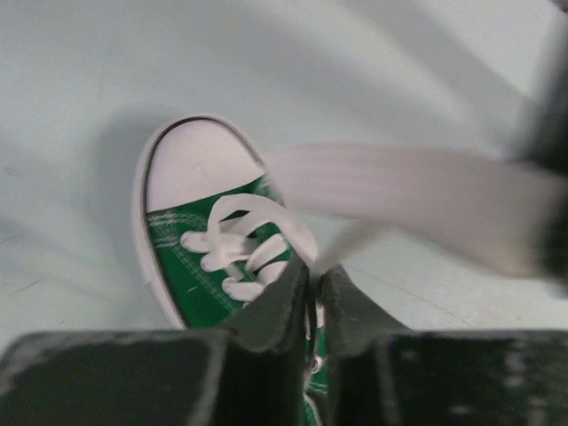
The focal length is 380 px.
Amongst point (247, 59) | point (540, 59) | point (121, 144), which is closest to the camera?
point (121, 144)

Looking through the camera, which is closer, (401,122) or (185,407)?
(185,407)

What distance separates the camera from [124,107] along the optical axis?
26.2 centimetres

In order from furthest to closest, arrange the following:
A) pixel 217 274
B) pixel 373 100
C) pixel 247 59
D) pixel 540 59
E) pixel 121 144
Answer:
pixel 540 59 → pixel 373 100 → pixel 247 59 → pixel 121 144 → pixel 217 274

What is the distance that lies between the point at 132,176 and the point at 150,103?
0.053 m

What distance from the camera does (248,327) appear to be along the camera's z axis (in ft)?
0.255

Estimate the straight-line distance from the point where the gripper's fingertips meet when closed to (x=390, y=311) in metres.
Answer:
0.169

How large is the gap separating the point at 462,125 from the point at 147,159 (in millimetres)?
289

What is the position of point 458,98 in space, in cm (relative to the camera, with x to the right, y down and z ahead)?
(17.3, -11.3, 36.3)

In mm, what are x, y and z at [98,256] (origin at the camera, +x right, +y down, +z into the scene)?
(-110, 26, 238)

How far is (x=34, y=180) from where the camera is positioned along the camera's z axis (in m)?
0.237

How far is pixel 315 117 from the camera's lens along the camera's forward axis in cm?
30.6

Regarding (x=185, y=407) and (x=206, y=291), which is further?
(x=206, y=291)

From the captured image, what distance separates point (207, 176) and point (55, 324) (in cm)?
11.8

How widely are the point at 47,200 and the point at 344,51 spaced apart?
0.251 meters

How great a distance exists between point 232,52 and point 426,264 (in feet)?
0.752

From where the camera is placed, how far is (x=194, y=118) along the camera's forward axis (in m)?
0.237

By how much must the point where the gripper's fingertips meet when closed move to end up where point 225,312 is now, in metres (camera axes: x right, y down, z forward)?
(-0.044, 0.038, 0.068)

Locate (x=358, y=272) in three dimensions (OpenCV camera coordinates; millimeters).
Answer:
(57, 45, 289)

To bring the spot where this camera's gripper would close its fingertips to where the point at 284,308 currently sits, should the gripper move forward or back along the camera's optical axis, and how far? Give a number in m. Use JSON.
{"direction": "back", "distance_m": 0.060}

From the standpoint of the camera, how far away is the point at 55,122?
24.7 centimetres

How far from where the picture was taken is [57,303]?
22.7 cm

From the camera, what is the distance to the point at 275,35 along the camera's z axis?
31.0 cm

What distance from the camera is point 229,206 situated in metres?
0.214

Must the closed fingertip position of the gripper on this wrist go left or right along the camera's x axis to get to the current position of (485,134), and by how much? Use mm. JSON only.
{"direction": "right", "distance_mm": 191}

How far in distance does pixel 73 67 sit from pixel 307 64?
16.7 cm

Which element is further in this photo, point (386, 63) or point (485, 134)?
point (485, 134)
